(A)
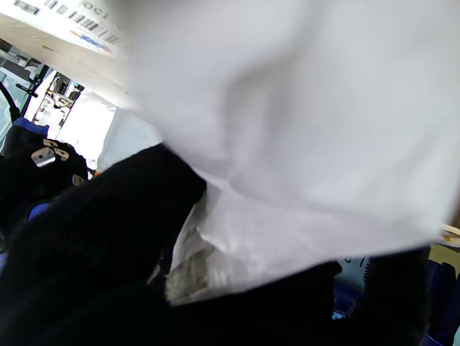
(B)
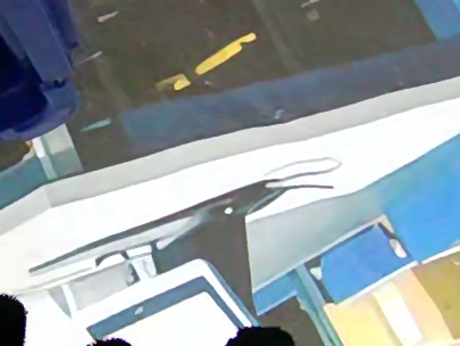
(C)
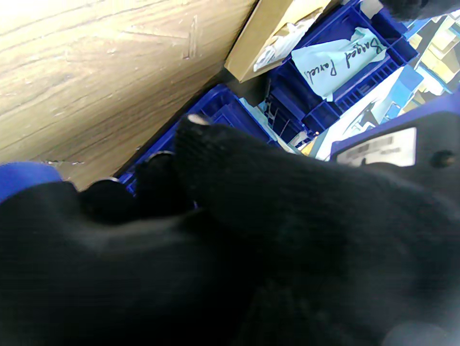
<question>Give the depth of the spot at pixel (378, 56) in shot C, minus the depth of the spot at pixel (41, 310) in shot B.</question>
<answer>0.110 meters</answer>
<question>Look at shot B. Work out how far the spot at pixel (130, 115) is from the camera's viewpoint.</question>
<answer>approximately 0.386 meters</answer>
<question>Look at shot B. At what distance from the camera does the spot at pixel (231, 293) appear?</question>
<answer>approximately 0.355 meters</answer>
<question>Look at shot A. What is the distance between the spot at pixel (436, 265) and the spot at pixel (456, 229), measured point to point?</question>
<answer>approximately 0.191 meters</answer>
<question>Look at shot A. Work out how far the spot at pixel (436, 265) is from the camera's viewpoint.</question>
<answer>approximately 0.267 meters</answer>
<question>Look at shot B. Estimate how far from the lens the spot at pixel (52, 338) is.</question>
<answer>approximately 0.302 meters</answer>
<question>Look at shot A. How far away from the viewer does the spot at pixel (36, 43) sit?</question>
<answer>approximately 0.440 meters</answer>
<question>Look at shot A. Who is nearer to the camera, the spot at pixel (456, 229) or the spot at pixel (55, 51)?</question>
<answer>the spot at pixel (456, 229)</answer>
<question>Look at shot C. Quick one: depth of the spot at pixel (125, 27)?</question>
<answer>approximately 0.165 meters</answer>
